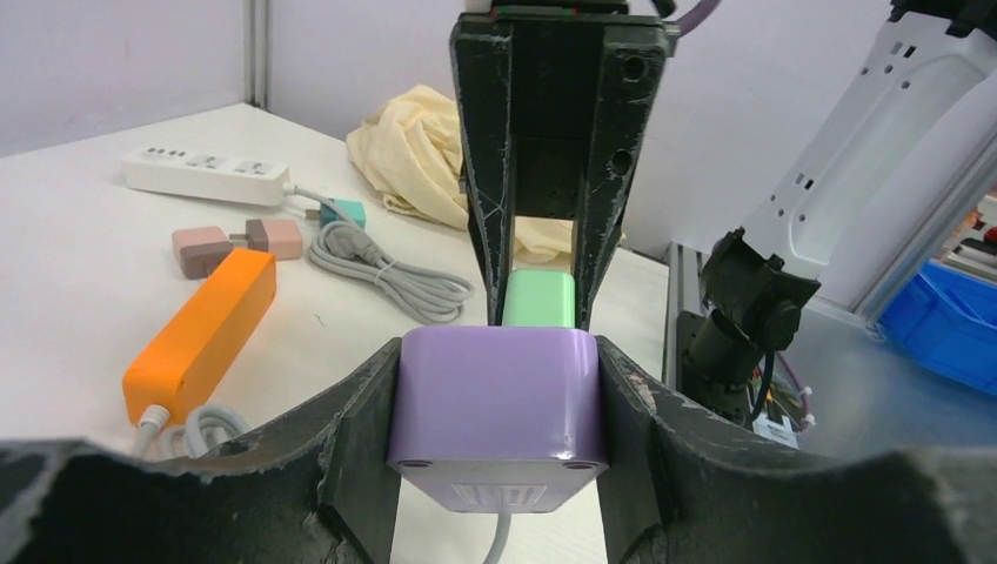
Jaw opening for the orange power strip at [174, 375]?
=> 2.0 inches
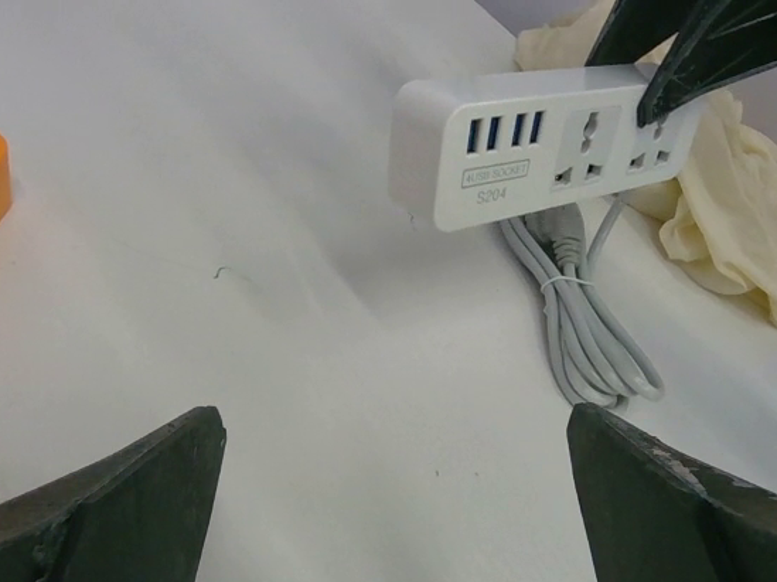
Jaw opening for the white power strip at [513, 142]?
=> 2.1 inches
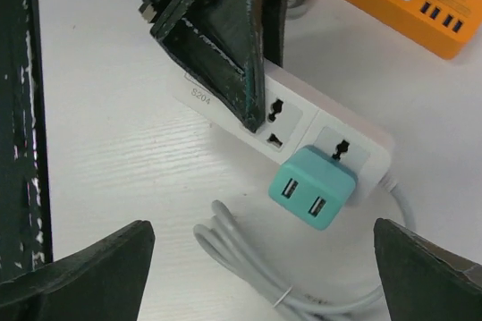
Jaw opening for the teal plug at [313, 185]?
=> 1.6 inches
